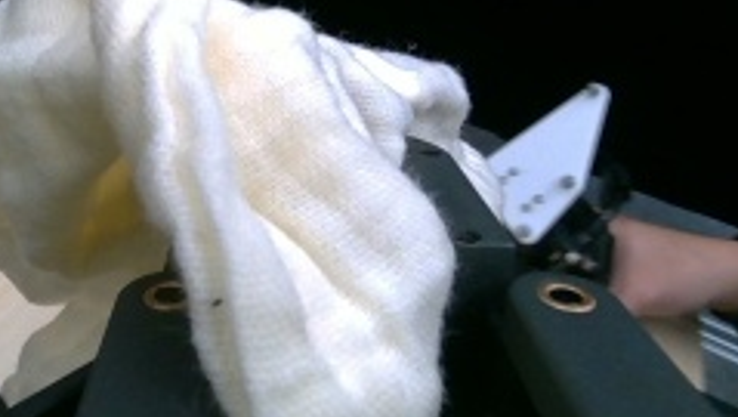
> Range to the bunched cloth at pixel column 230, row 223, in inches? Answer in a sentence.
The bunched cloth at pixel column 230, row 223 is at a depth of 2.6 in.
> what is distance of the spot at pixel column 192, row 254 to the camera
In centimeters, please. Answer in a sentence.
From the lens, the spot at pixel column 192, row 254 is about 6.5 cm away.
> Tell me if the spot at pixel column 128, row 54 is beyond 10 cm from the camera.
No
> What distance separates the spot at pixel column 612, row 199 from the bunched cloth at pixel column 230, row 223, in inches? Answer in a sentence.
A straight line from the spot at pixel column 612, row 199 to the bunched cloth at pixel column 230, row 223 would be 13.6 in long.
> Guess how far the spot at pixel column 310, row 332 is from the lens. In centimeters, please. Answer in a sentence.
The depth of the spot at pixel column 310, row 332 is 6.8 cm.
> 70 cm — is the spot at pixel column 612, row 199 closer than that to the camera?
Yes
